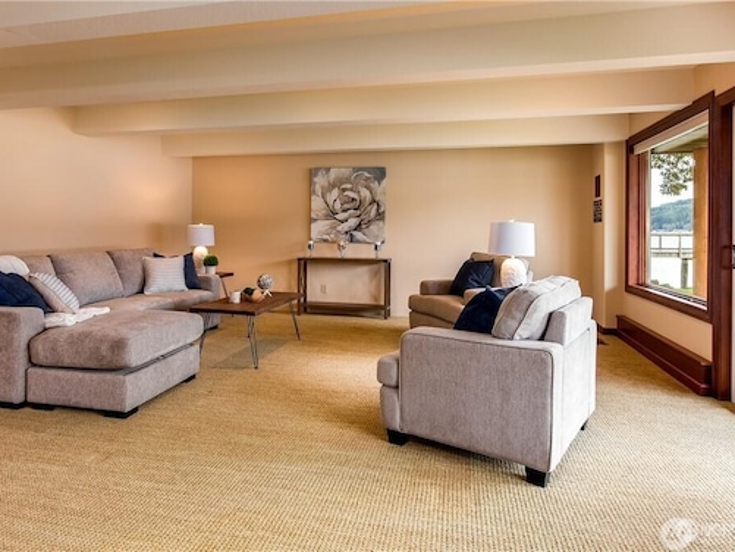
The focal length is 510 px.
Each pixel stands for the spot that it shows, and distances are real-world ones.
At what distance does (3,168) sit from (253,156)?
336 cm

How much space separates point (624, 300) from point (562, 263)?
1019mm

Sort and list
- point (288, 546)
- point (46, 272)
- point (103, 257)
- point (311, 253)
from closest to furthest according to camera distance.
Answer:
point (288, 546)
point (46, 272)
point (103, 257)
point (311, 253)

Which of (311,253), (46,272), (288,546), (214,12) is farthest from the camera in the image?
(311,253)

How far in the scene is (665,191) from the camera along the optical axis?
494 centimetres

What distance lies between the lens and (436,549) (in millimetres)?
1798

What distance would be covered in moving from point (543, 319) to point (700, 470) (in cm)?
101

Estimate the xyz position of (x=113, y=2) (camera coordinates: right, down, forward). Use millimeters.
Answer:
(-1182, -1274, 2281)

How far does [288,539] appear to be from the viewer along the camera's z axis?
5.97 ft

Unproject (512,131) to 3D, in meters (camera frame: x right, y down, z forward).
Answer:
(1.55, -1.55, 5.58)

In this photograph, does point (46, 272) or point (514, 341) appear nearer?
point (514, 341)

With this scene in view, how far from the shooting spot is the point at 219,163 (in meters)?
7.25

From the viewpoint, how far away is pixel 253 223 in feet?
23.7

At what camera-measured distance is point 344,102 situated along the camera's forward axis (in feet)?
15.2

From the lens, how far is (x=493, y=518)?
2.01 m

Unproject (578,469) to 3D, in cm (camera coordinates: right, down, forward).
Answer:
(99, 91, 248)

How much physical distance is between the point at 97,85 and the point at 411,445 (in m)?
3.34

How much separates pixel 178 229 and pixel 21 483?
17.5 feet

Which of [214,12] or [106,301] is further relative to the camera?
[106,301]

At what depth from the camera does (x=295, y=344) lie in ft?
16.4

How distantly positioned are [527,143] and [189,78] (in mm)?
3621

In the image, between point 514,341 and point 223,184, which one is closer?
point 514,341

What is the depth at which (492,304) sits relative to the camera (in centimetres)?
262
